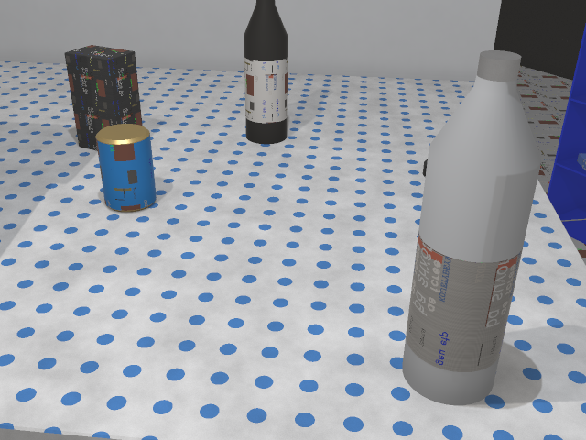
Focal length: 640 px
Q: Given the bottle at (471, 237) and the box at (103, 90), return the one closer to the camera.
A: the bottle
Q: Is the point at (304, 115) or is the can at (126, 167) the farther one from the camera?
A: the point at (304, 115)
Q: Is the point at (428, 134) more in the foreground than the point at (281, 7)? Yes or no?
A: yes
Q: Tell me how much more distant the point at (85, 109) is than the point at (441, 390).
A: approximately 501mm
Q: distance camera the point at (462, 396)
A: approximately 581mm
